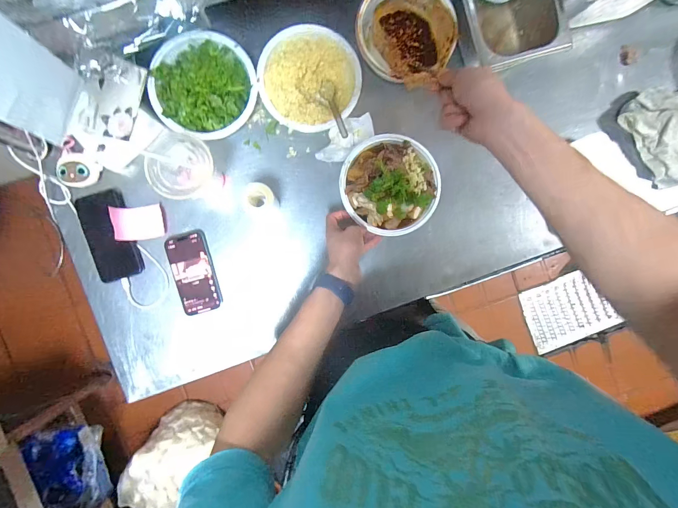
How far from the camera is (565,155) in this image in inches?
12.09

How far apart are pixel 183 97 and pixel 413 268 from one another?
0.50 meters

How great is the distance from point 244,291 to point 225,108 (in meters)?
0.32

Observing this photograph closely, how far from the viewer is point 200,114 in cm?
55.4

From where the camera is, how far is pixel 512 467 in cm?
21.5

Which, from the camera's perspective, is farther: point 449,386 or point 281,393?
point 281,393

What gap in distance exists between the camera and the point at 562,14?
531 mm

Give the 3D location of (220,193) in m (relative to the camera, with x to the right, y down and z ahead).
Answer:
(-0.214, -0.110, 0.593)

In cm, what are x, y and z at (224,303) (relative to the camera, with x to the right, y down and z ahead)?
(-21.1, 9.1, 60.5)

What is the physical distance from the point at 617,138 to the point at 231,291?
80.4 cm

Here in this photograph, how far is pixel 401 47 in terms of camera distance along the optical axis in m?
0.57

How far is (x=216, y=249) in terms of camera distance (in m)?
0.60

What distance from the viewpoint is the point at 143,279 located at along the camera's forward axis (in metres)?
0.60

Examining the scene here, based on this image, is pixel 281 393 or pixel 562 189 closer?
pixel 562 189

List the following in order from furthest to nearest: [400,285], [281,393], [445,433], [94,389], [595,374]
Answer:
1. [595,374]
2. [94,389]
3. [400,285]
4. [281,393]
5. [445,433]

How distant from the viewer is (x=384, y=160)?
0.53m

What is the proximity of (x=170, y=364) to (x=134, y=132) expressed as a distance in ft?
1.36

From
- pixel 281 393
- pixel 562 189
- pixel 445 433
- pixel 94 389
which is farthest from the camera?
pixel 94 389

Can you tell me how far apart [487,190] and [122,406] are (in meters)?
1.45

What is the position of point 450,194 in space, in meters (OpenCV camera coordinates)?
(0.215, -0.116, 0.635)

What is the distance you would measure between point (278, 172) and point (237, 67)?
0.598ft

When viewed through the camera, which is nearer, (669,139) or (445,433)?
(445,433)

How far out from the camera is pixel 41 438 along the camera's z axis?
1065mm
